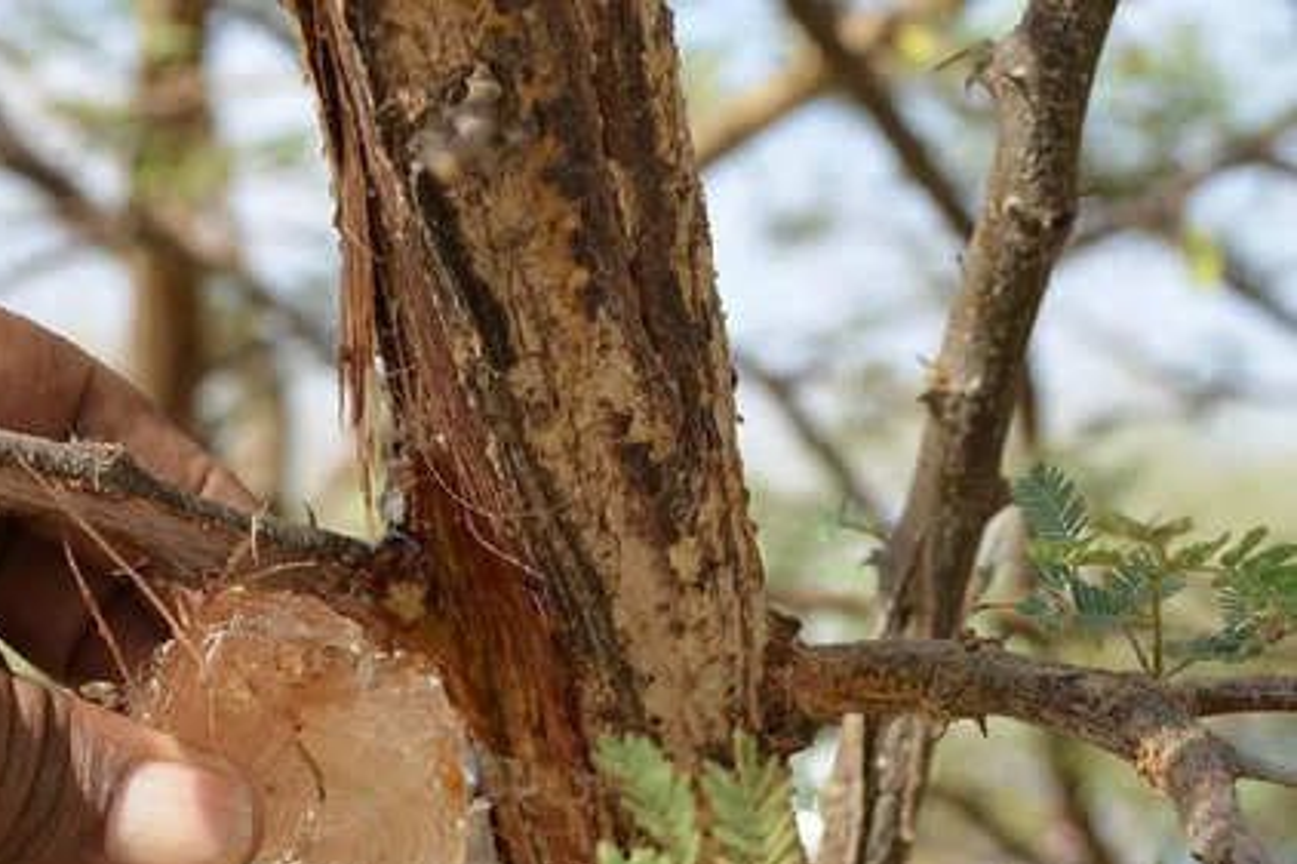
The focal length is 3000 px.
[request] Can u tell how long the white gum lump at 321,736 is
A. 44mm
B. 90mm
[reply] A.
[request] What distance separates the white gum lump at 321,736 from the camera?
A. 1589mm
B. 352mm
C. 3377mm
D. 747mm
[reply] B.
